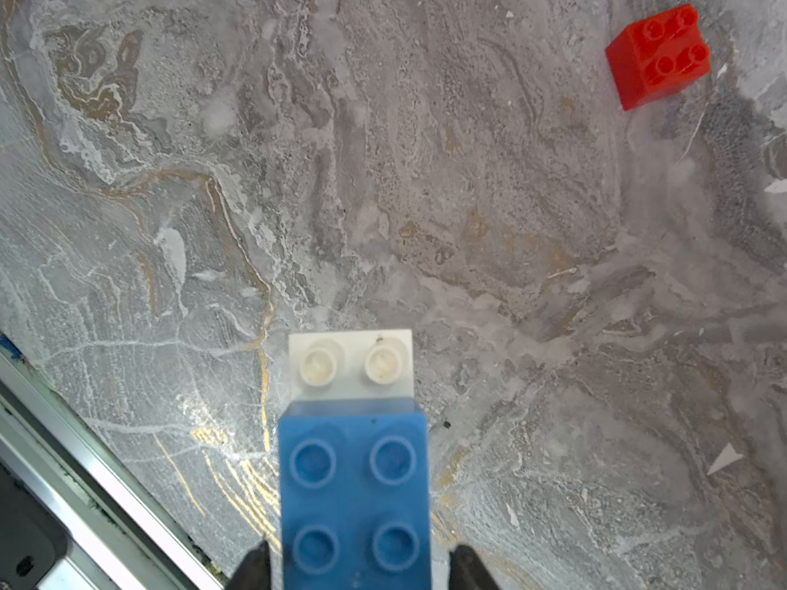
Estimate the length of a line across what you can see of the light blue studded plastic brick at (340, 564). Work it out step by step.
Physical span ≈ 2.8 cm
Edge pixels: (283, 566), (429, 561)
Apparent span = √((429 - 283)² + (566 - 561)²) = 146 px
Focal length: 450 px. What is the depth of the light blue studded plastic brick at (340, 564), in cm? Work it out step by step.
Distance = focal length · physical span / apparent span = 450 · 2.8 / 146 = 8.6 cm
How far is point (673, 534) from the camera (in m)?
0.231
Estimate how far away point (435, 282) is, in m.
0.230
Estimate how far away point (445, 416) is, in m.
0.230
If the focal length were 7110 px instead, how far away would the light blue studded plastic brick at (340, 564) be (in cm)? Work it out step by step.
Distance = focal length · physical span / apparent span = 7110 · 2.8 / 146 = 136.4 cm
